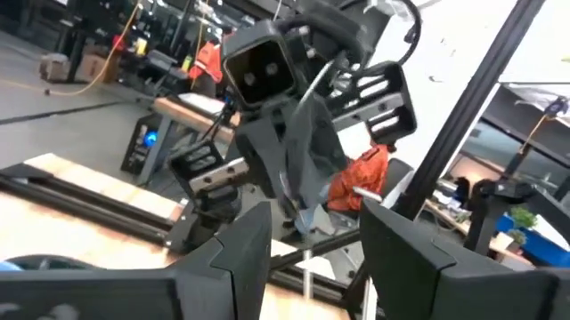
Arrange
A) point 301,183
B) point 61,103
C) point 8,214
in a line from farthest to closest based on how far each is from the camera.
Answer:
point 61,103
point 8,214
point 301,183

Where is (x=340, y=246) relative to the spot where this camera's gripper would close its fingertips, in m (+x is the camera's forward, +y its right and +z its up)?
(0.494, 0.101, -0.157)

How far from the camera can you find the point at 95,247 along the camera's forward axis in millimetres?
478

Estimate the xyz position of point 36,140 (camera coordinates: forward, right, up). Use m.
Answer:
(2.186, -1.929, 0.177)

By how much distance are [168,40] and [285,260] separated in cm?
406.9

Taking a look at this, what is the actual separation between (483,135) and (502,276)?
238.44 inches

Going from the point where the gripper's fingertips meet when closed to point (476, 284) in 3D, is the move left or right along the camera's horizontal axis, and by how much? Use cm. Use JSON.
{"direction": "right", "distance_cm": 2.2}

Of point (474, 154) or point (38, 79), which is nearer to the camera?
point (38, 79)

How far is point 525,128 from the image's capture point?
4.92 meters

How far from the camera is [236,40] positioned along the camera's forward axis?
0.20 meters

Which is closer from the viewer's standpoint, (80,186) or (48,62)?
(80,186)

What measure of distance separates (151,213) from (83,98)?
3.57m

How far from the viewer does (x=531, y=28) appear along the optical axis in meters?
0.56

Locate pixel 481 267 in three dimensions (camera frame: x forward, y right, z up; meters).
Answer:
(0.059, 0.040, -0.022)

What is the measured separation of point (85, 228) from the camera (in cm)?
50.5

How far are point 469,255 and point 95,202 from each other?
2.140 ft

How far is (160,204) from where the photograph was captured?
2.206 feet

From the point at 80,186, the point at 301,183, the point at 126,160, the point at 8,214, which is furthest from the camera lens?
the point at 126,160

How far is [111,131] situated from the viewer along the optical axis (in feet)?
9.64

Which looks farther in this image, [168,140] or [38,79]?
[38,79]

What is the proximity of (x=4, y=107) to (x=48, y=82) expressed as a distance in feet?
3.59

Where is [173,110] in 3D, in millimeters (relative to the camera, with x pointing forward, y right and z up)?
(1649, -656, 301)

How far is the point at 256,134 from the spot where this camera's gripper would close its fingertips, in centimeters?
10.7

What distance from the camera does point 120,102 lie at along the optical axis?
12.225 ft

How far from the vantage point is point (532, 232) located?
320.6 cm

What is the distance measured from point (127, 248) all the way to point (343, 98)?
1.585ft

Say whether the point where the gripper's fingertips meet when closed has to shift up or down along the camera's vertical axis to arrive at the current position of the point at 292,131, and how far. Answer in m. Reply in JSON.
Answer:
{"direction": "up", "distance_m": 0.040}
